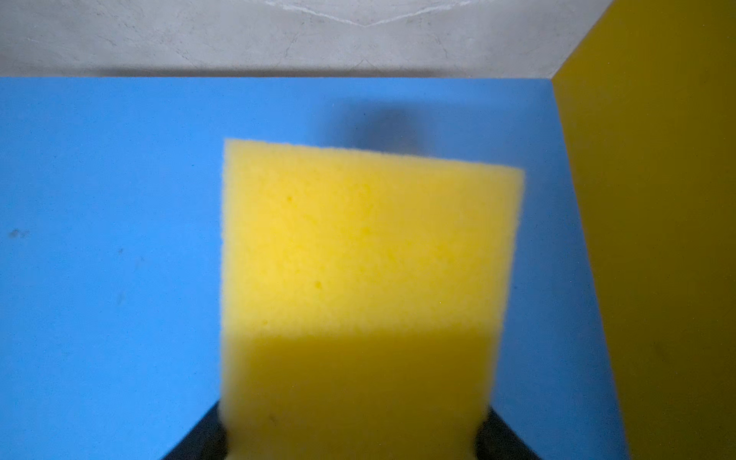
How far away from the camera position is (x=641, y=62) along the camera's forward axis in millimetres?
93

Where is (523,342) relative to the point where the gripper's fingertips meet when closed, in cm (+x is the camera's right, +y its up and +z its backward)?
(7.0, 0.8, -0.9)

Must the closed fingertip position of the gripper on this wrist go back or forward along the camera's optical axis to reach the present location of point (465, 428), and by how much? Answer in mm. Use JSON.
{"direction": "back", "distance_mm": 30}

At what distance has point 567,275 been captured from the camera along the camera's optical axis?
109mm

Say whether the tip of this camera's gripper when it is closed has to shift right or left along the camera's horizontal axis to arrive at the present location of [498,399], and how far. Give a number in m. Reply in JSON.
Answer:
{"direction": "right", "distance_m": 0.057}

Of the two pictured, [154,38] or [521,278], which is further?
[154,38]

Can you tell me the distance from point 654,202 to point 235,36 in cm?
37.5

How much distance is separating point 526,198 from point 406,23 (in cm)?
24.2

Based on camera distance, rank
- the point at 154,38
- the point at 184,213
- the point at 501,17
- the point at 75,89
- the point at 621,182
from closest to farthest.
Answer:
the point at 621,182 → the point at 184,213 → the point at 75,89 → the point at 501,17 → the point at 154,38

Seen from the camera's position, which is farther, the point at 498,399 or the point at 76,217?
the point at 76,217

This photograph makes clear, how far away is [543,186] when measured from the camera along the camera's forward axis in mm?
121

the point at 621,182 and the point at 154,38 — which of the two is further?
the point at 154,38

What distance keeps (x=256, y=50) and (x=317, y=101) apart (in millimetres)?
240

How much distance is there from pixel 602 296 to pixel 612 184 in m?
0.042

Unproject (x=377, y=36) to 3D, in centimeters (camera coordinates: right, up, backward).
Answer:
(2.8, 20.1, -28.5)

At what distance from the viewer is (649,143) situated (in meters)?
0.089

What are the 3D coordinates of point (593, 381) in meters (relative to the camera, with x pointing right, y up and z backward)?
(0.092, -0.054, -0.098)

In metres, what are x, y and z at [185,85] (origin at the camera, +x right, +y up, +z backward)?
(-0.095, 0.078, -0.148)

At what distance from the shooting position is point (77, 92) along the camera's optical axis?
0.152 meters

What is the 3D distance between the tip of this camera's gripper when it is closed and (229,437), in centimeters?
4.3

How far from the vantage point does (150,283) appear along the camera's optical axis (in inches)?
4.64

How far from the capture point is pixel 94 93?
15.1cm

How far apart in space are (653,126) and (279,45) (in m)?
0.332

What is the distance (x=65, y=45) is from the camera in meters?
0.326

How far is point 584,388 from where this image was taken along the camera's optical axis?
0.098 metres

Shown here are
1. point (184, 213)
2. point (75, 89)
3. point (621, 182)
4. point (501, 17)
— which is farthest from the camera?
point (501, 17)

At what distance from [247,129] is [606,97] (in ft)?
0.536
